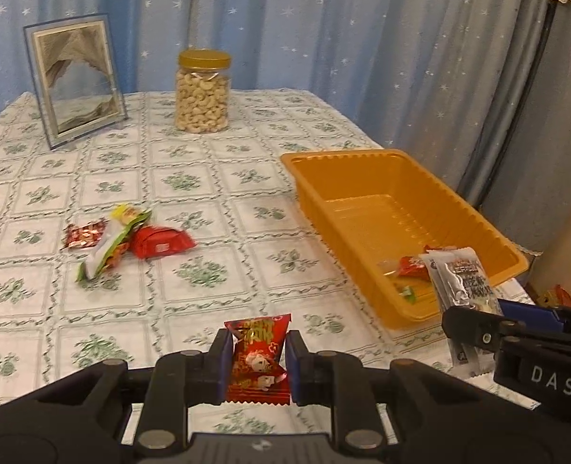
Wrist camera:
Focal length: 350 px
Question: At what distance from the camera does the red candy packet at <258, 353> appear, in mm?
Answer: 136 millimetres

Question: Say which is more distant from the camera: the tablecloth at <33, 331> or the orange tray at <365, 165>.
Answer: The orange tray

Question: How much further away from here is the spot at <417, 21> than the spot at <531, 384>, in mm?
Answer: 747 millimetres

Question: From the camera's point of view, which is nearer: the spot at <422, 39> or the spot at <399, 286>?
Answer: The spot at <399, 286>

